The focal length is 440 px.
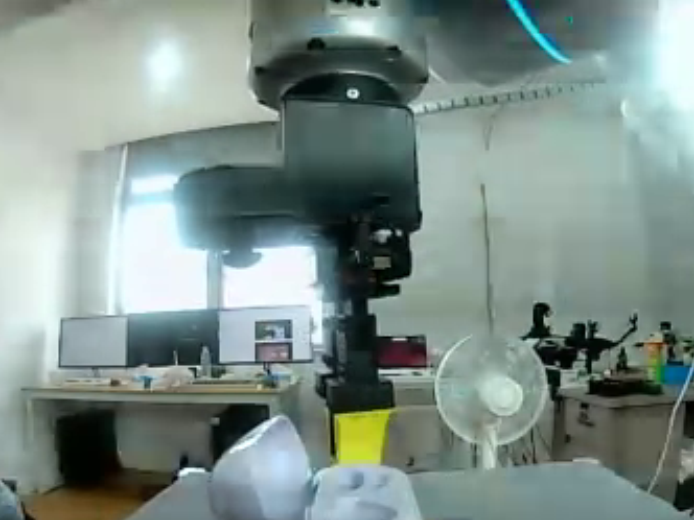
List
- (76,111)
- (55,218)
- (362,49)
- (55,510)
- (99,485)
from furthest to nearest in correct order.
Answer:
(55,218) → (76,111) → (99,485) → (55,510) → (362,49)

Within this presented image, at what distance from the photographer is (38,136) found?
2478 millimetres

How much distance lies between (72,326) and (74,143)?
1.43 m

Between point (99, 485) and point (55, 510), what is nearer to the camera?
point (55, 510)

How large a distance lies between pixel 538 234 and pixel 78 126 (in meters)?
3.32

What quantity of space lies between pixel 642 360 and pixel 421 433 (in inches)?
61.48

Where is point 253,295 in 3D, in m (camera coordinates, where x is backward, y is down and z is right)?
(-2.962, 0.231, -0.634)

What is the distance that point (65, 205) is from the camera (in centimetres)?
281.1

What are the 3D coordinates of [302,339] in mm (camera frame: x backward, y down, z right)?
(-2527, 459, -263)

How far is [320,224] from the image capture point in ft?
0.60

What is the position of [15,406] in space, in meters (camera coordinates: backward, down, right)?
(-2.059, 0.764, -2.081)

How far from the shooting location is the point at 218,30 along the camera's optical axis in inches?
82.03

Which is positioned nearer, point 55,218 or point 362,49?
point 362,49

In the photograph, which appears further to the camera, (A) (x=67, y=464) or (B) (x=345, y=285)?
(A) (x=67, y=464)

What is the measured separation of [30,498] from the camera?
6.322 feet

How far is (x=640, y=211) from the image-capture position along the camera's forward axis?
9.019ft

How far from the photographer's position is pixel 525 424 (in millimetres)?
1076

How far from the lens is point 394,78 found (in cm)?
20.4

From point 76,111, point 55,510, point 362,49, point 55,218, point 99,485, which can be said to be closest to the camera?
point 362,49

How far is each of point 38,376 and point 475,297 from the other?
2969 millimetres

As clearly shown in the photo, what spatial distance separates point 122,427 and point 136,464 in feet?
0.93

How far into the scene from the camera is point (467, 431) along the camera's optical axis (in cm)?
110.5

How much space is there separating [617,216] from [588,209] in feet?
0.80
